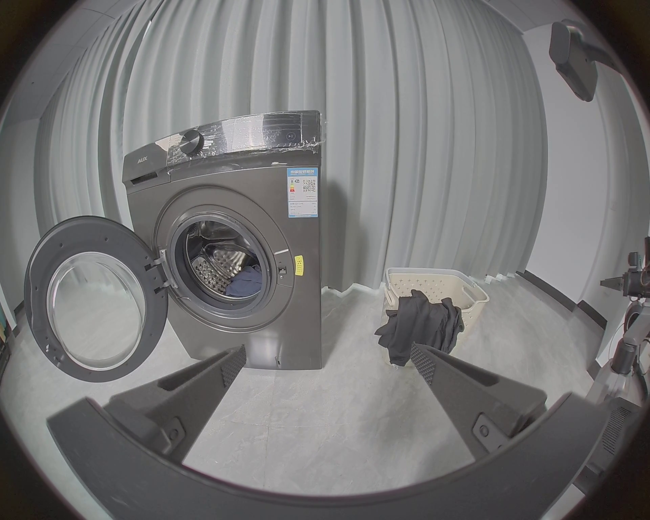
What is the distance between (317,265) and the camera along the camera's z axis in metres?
0.445

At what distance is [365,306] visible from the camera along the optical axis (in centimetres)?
104.6

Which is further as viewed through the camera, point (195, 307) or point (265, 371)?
point (265, 371)

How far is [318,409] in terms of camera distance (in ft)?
1.628

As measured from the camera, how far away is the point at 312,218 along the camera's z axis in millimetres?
397

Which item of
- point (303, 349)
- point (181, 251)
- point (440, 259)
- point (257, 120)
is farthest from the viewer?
point (440, 259)

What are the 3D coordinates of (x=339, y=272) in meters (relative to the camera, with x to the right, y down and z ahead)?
(0.093, 0.080, 1.105)

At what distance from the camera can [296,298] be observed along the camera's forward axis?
483mm

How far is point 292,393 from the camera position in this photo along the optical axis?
1.803 feet

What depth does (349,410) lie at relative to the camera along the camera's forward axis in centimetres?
49.1

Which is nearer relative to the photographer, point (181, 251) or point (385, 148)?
point (181, 251)

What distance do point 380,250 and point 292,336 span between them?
75.0 centimetres

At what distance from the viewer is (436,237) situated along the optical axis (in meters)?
1.049

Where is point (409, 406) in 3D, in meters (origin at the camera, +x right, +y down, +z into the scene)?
(0.306, 0.530, 0.479)

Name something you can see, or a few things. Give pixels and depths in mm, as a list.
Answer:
- blue cloth (245, 281): 669 mm

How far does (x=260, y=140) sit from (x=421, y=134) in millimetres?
931

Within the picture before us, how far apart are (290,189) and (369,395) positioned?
72.1cm

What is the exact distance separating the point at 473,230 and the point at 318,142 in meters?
1.365
